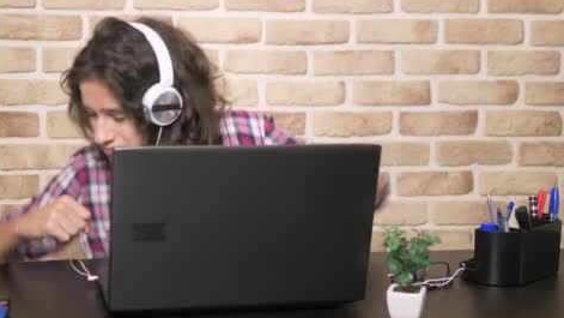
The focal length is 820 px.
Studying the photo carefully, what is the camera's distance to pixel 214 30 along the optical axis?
213cm

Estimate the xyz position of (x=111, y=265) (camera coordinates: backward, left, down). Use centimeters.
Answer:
(-107, 22, 14)

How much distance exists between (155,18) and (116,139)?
50 cm

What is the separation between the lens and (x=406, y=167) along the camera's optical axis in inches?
88.5

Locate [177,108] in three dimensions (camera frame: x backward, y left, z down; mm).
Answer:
(-1588, 202, -98)

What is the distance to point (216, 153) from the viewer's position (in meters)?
1.06

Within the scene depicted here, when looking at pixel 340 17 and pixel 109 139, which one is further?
pixel 340 17

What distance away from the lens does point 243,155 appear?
42.2 inches

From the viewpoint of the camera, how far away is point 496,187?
2.29 m

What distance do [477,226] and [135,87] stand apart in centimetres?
108

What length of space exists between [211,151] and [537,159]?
148cm

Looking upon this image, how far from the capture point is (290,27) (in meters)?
2.16

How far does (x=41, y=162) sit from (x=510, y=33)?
51.6 inches

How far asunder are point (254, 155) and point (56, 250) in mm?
996

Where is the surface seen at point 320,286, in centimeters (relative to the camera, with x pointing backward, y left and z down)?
(-115, -5, 18)

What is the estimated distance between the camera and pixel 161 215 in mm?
1060

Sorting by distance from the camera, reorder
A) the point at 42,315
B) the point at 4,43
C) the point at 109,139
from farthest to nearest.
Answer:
1. the point at 4,43
2. the point at 109,139
3. the point at 42,315

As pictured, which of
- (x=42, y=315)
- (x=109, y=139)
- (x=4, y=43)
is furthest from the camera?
(x=4, y=43)

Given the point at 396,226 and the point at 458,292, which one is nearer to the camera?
the point at 458,292

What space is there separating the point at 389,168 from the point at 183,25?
0.67 meters

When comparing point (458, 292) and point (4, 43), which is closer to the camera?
point (458, 292)

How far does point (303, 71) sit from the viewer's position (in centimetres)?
218

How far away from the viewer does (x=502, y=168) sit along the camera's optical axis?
2286mm
